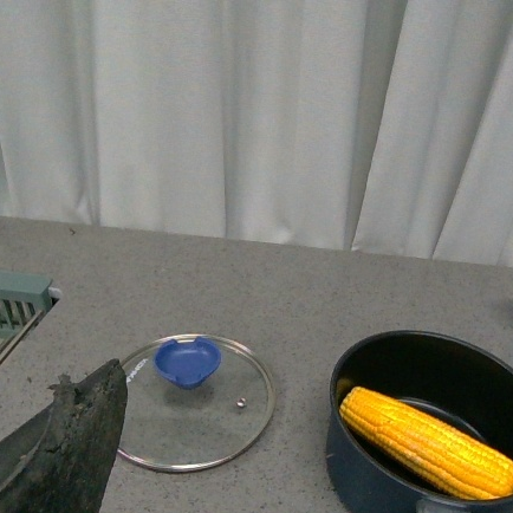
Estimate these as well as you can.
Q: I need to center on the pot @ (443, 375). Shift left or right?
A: right
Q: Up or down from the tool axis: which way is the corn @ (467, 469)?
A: down
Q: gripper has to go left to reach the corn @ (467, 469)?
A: no
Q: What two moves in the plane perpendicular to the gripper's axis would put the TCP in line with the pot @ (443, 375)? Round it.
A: 6 in to the right and 9 in down
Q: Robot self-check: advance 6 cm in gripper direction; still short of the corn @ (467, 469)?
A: yes
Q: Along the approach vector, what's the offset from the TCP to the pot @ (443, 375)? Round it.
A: 10 in
